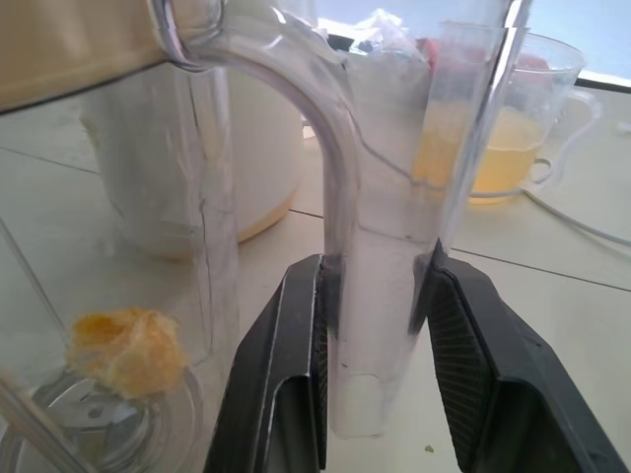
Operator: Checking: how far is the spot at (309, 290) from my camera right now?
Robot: 7.5 cm
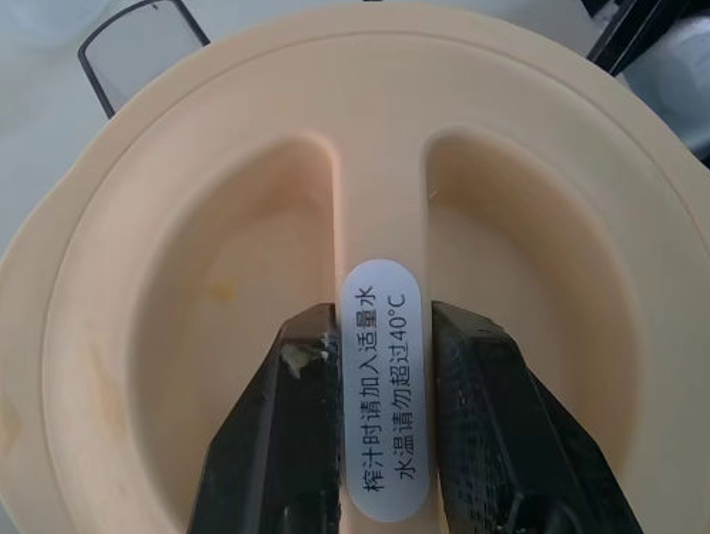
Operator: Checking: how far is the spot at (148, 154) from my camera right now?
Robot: 10.4 cm
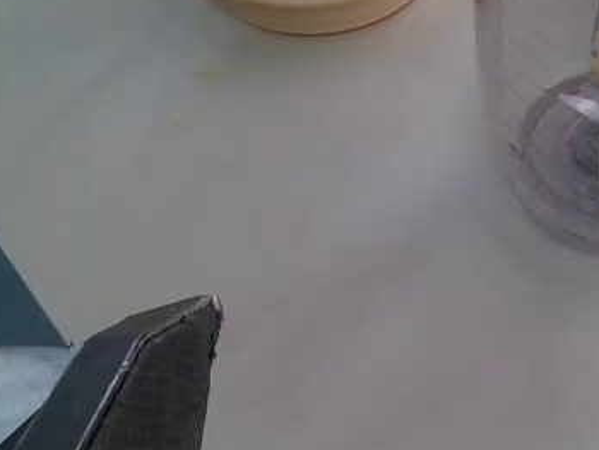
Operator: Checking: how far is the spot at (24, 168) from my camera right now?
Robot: 31.7 cm
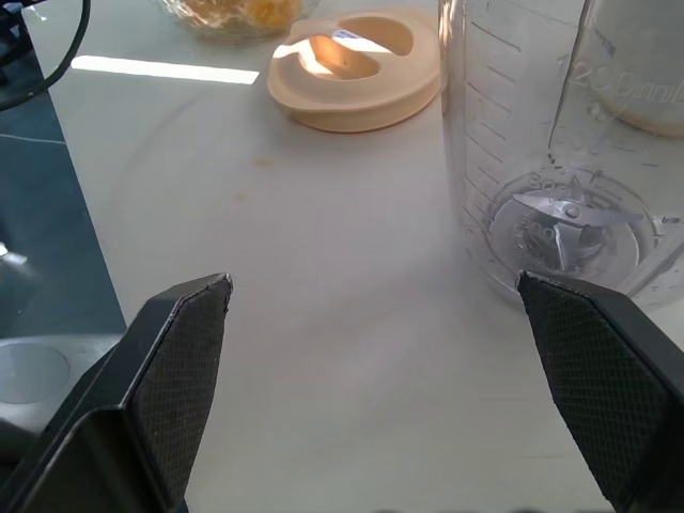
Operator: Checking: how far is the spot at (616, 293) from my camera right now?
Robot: 7.6 cm
